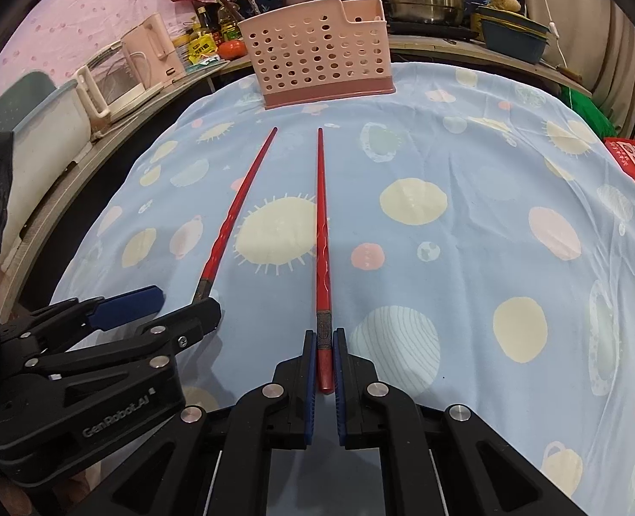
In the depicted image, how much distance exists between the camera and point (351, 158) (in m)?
0.211

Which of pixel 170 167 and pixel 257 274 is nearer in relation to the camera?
pixel 257 274

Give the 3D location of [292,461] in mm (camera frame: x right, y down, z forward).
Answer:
(-12, 91, 93)

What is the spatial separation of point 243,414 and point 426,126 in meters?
0.265

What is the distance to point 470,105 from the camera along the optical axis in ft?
0.815

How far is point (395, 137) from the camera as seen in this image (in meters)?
0.219

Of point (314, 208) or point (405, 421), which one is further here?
point (314, 208)

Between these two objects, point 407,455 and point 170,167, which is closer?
point 407,455

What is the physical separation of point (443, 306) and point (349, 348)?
0.052m

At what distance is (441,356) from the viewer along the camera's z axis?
108 mm

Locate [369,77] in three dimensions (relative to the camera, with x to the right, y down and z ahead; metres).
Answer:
(0.065, -0.236, 0.283)

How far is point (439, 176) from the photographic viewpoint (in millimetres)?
178

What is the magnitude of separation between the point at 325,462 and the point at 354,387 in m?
0.050

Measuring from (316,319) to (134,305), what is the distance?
0.119 meters

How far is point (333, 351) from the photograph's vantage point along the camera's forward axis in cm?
10.6

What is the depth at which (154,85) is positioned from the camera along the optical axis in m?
0.523

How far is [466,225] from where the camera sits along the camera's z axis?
0.147 meters

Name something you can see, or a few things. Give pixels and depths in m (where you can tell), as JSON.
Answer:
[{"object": "white kettle", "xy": [110, 80]}, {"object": "holder", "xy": [319, 45], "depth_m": 0.254}]
